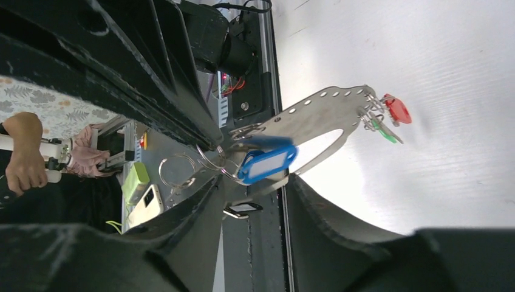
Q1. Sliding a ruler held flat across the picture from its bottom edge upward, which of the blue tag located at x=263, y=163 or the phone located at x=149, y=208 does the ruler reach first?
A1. the phone

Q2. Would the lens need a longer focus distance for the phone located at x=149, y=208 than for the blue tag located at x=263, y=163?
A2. yes

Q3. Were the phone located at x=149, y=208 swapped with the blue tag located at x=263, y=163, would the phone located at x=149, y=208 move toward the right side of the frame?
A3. yes

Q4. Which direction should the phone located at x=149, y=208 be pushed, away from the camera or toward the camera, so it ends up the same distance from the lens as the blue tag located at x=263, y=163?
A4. toward the camera

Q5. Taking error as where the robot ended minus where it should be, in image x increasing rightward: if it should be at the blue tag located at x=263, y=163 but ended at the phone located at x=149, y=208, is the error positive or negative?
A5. negative

